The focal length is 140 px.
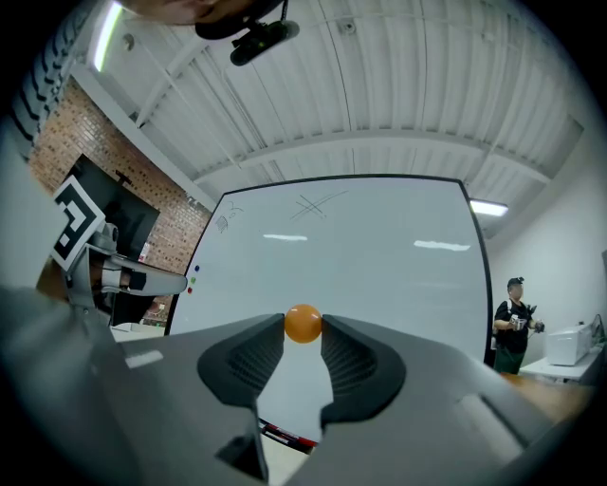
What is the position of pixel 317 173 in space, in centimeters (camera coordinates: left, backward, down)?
(-18.4, -195.5, -100.3)

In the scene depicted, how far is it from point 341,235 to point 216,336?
1.349 feet

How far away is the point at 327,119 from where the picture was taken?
1.26 meters

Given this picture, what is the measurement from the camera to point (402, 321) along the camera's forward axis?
0.915 ft

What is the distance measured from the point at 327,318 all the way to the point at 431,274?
0.37 meters

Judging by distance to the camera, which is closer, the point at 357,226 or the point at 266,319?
the point at 266,319

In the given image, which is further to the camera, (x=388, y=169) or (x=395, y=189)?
(x=388, y=169)

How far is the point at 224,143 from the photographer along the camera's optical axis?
1.62 metres

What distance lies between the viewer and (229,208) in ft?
2.32

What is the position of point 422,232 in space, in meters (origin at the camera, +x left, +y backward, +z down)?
(-0.348, -0.353, -0.030)

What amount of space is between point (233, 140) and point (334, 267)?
214.1cm

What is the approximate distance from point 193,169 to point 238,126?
4.361ft

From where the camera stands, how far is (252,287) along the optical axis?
450 mm

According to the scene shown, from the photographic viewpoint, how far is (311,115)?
124.5cm

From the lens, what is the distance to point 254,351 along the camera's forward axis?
0.222ft

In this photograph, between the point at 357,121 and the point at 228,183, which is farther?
the point at 228,183

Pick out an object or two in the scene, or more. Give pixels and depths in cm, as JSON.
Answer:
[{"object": "whiteboard", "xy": [360, 248], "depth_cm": 39.6}, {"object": "small round orange magnet", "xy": [303, 324], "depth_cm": 10.3}]

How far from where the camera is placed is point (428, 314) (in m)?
0.26
